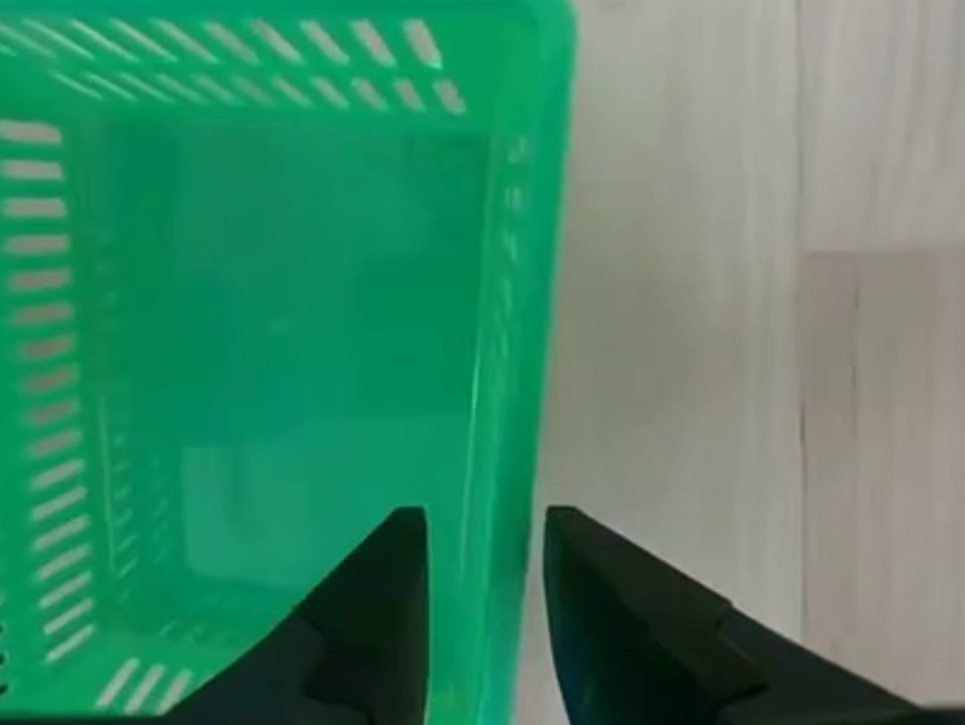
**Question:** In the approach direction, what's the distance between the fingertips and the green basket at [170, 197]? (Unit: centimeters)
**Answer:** 7.4 cm

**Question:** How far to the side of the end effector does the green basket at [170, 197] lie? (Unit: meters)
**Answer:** left: 0.063 m

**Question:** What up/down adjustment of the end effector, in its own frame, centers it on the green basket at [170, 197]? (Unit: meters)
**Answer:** up: 0.040 m

